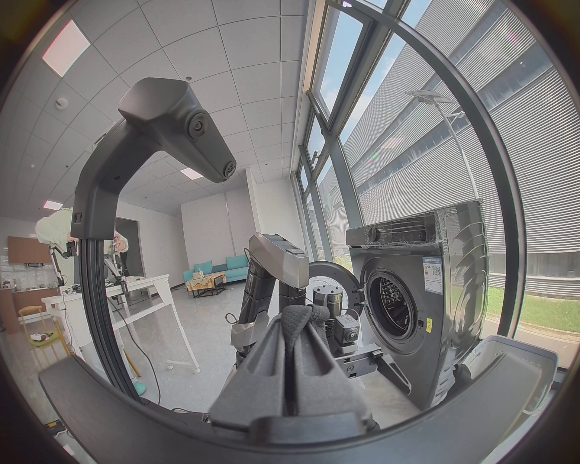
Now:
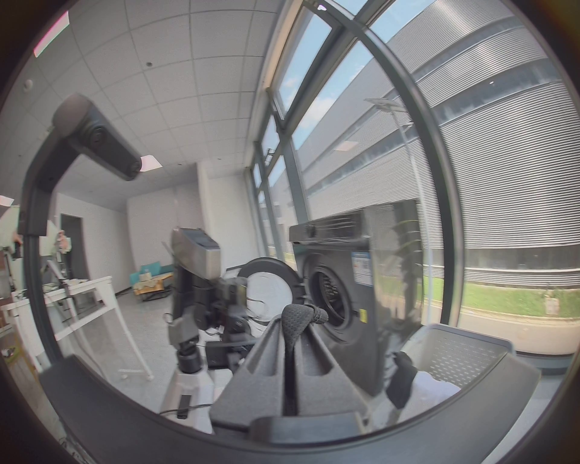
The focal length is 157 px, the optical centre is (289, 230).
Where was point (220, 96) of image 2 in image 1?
[262, 104]
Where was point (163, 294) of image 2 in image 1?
[214, 291]
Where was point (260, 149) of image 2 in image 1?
[306, 152]
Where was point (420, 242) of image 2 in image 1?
[483, 246]
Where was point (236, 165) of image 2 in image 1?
[283, 169]
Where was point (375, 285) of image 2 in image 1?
[445, 293]
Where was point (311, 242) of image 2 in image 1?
[374, 246]
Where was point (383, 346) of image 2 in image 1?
[442, 358]
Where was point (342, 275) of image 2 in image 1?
[409, 282]
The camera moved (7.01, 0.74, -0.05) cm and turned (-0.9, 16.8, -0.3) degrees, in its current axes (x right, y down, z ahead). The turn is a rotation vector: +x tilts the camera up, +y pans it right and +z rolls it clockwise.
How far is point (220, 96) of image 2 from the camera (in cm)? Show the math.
In image 1: (262, 104)
Lens distortion: too large to triangulate
Depth ≈ 175.1 cm
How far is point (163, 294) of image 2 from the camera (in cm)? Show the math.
In image 1: (214, 291)
Lens distortion: too large to triangulate
Depth ≈ 338.7 cm
